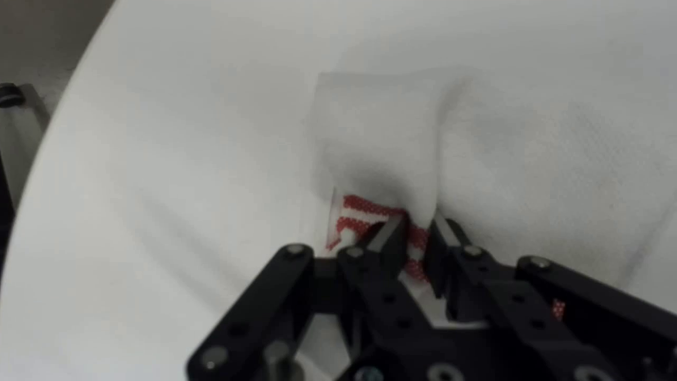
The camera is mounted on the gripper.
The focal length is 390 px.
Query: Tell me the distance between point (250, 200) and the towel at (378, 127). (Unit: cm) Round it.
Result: 7 cm
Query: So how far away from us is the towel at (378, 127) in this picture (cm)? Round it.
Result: 15 cm
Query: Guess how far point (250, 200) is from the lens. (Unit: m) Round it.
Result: 0.19 m
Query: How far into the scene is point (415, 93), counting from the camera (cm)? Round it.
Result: 15 cm
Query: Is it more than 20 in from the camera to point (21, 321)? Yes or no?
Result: no
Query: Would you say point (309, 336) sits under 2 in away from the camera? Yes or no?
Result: no
